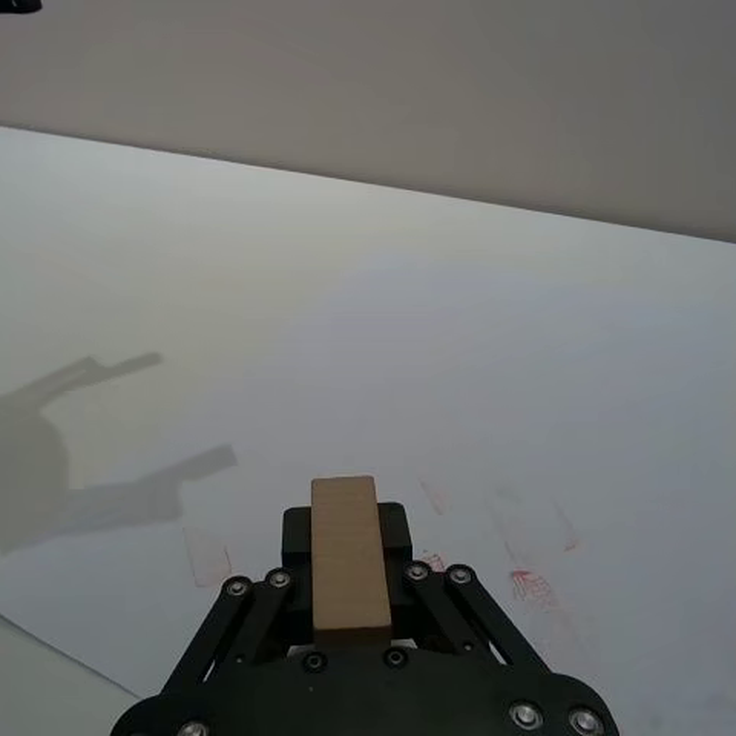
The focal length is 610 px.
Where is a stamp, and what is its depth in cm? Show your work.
Position in the image: (348, 555)
Edge pixels: (311, 558), (383, 556)
Size in the image = √((383 − 311)² + (558 − 556)²) = 72 px
Real size ≈ 1.7 cm
Depth = focal length × real size ÷ size in the image = 610 × 1.7 ÷ 72 = 14.4 cm
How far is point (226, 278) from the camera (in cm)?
36.1
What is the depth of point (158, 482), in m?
0.223
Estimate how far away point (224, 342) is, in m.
0.302
